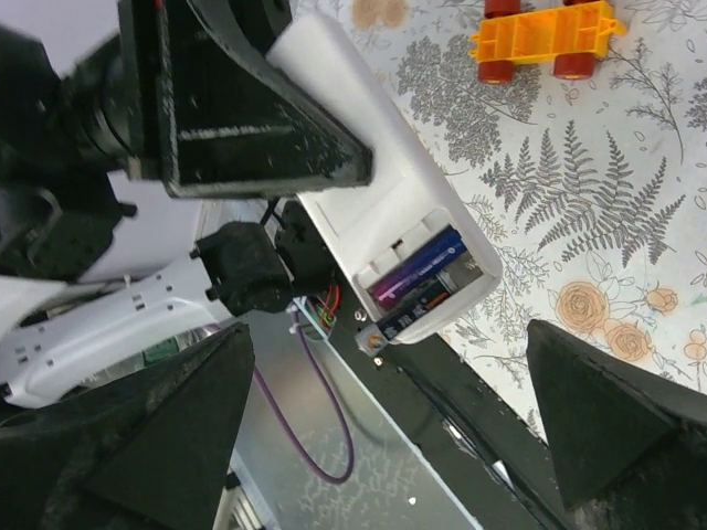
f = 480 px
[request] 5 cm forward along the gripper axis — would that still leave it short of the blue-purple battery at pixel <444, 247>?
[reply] no
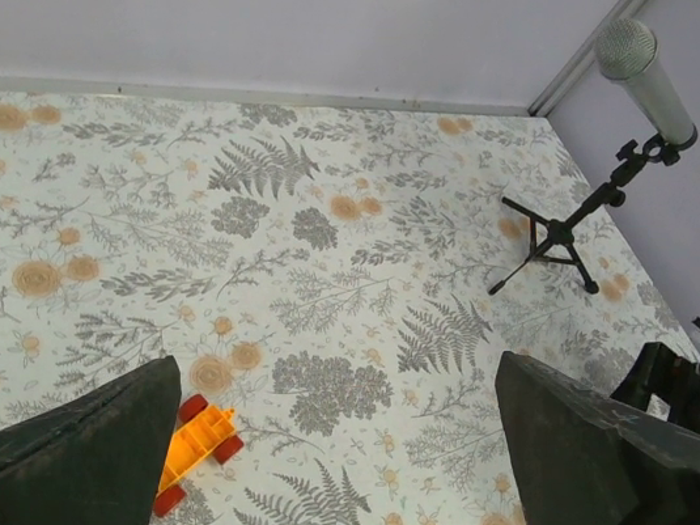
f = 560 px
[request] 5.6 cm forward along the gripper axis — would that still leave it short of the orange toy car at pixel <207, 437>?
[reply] yes
